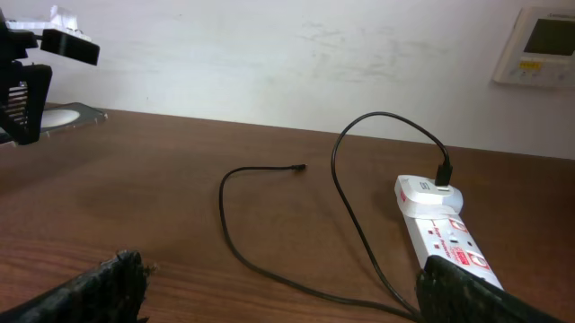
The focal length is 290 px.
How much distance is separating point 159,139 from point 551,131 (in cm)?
77.2

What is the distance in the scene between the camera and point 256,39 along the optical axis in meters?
0.554

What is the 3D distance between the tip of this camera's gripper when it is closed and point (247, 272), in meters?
0.221

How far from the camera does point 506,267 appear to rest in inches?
12.81

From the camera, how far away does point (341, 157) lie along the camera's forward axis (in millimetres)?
531

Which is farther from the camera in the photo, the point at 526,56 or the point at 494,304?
the point at 526,56

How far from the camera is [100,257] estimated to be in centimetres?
30.0

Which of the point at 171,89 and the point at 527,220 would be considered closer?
the point at 527,220

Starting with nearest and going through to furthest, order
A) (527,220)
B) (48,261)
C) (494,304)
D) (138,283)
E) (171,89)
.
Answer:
(494,304)
(138,283)
(48,261)
(527,220)
(171,89)

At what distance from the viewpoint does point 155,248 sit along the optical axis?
1.037ft

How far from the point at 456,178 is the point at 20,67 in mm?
592

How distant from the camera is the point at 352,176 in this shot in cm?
47.6

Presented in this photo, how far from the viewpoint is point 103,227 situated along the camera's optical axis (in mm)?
339

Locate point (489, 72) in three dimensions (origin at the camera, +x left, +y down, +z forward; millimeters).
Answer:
(-382, -165, 540)

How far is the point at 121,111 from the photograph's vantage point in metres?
0.653

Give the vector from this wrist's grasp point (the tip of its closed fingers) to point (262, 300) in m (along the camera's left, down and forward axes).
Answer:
(0.020, 0.096, 0.176)

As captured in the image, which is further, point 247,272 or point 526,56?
point 526,56

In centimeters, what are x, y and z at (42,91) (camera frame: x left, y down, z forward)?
(23.3, -6.7, 27.7)

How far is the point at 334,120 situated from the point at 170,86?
13.99 inches

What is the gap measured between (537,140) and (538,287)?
1.380 feet

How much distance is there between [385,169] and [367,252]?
0.211 meters

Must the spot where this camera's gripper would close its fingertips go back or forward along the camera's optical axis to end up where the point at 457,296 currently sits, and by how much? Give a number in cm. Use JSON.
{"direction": "back", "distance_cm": 1.9}

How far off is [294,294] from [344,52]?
0.442 m

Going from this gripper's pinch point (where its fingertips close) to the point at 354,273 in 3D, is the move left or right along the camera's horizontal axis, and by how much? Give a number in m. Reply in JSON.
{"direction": "right", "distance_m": 0.073}

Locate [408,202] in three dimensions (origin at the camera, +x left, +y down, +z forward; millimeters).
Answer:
(-149, 51, 352)

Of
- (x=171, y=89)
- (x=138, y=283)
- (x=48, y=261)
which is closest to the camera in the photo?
(x=138, y=283)

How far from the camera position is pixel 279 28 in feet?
1.773
